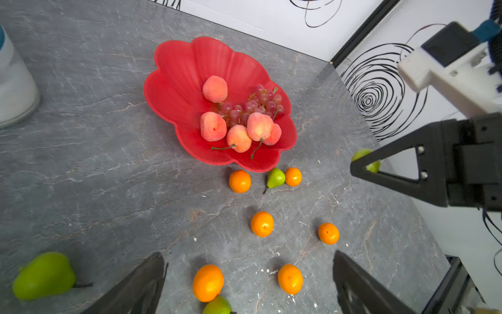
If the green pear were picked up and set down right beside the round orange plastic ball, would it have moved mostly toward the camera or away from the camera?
toward the camera
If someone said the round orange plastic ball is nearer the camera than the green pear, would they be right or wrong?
right
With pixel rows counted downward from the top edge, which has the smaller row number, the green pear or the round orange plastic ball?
the green pear
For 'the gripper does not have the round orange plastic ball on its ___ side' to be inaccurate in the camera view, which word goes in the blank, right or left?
left
